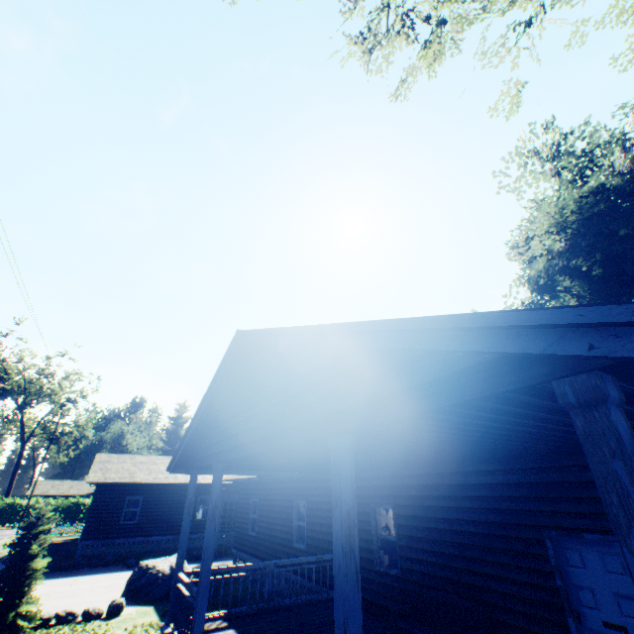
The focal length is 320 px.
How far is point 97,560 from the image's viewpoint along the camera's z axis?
18750mm

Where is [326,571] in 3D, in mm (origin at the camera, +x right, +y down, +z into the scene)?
(316, 8529, 10641)

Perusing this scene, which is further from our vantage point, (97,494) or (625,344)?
(97,494)

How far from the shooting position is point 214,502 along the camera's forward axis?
705 cm

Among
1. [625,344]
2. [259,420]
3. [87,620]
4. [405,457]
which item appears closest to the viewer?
[625,344]

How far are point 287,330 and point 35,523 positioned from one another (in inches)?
445

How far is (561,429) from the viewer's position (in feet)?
11.4

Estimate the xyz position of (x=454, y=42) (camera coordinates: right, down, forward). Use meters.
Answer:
(3.51, -7.03, 8.11)

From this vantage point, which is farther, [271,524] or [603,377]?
[271,524]

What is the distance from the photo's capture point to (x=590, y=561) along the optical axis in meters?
5.29

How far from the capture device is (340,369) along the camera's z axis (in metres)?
3.95

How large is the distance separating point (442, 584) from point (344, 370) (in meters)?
6.85

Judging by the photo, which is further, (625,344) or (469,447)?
(469,447)

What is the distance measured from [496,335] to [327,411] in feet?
8.53

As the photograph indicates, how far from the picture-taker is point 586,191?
2147 centimetres

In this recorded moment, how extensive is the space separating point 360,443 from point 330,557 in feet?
27.6

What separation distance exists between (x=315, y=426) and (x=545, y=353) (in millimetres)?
3079

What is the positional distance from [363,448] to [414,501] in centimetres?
477

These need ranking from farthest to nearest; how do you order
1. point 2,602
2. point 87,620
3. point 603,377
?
1. point 87,620
2. point 2,602
3. point 603,377

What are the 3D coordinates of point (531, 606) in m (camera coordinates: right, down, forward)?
(3.88, 5.24, 5.73)

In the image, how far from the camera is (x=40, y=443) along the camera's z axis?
6556cm

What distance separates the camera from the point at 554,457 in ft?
19.6

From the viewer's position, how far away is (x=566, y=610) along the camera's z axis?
531 centimetres
